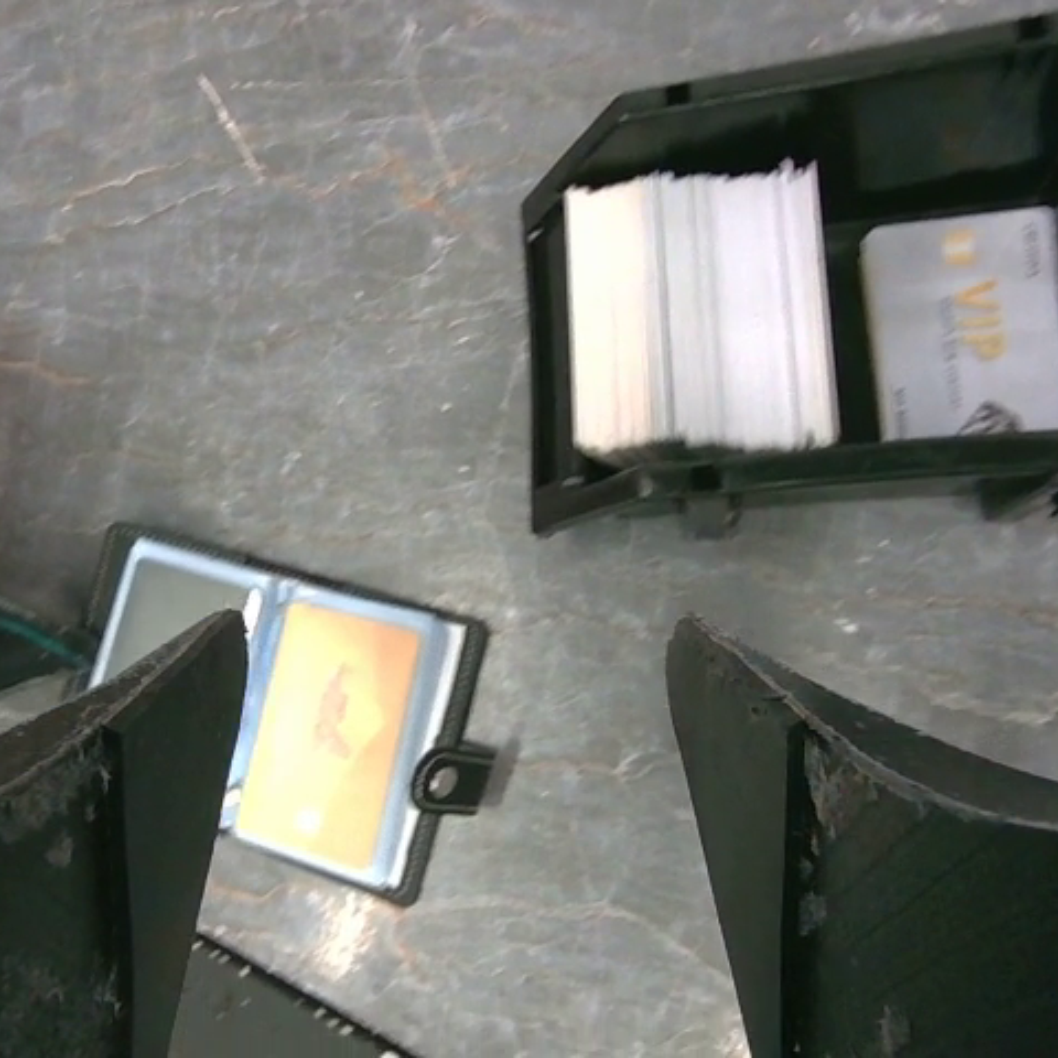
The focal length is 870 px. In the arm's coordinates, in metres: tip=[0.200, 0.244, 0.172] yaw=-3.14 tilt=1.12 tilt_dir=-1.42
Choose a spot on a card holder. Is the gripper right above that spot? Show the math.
Card holder: at (353, 759)
Spot straight below the gripper: (595, 672)
Error right in the picture: about -0.086 m
Error up in the picture: about -0.030 m
Picture right, in the arm's axes = (cos(yaw), sin(yaw)) = (cos(-3.14), sin(-3.14)) = (-1.000, -0.002)
Picture up, in the arm's axes = (-sin(yaw), cos(yaw)) = (0.002, -1.000)
Move = error right * picture right + error up * picture up = -0.086 * (-1.000, -0.002) + (-0.030) * (0.002, -1.000) = (0.086, 0.030) m
New position = tip + move = (0.200, 0.244) + (0.086, 0.030) = (0.286, 0.274) m
Length of the move = sqrt(0.086^2 + 0.030^2) = 0.091 m
Lined up (within 0.02 m)? 0.091 >= 0.02, so no
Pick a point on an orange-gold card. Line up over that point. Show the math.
Orange-gold card: at (344, 666)
Spot straight below the gripper: (595, 672)
Error right in the picture: about -0.089 m
Error up in the picture: about 0.003 m
Picture right, in the arm's axes = (cos(yaw), sin(yaw)) = (cos(-3.14), sin(-3.14)) = (-1.000, -0.002)
Picture up, in the arm's axes = (-sin(yaw), cos(yaw)) = (0.002, -1.000)
Move = error right * picture right + error up * picture up = -0.089 * (-1.000, -0.002) + 0.003 * (0.002, -1.000) = (0.089, -0.003) m
New position = tip + move = (0.200, 0.244) + (0.089, -0.003) = (0.289, 0.241) m
Length of the move = sqrt(0.089^2 + (-0.003)^2) = 0.089 m
Already lined up (within 0.02 m)? 0.089 >= 0.02, so no
